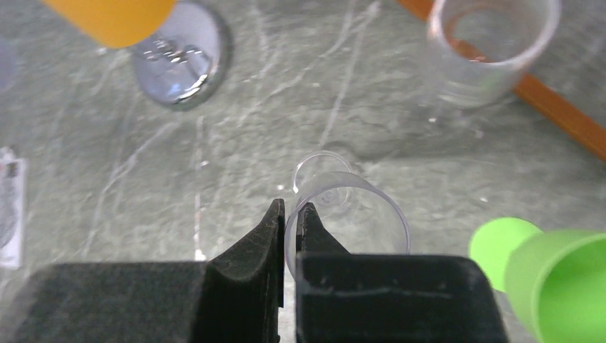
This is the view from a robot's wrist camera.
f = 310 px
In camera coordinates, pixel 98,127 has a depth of 46.4 centimetres.
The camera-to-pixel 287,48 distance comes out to 38.6 centimetres.
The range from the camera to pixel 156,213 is 42.6 centimetres.
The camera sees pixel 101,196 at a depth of 45.4 centimetres.
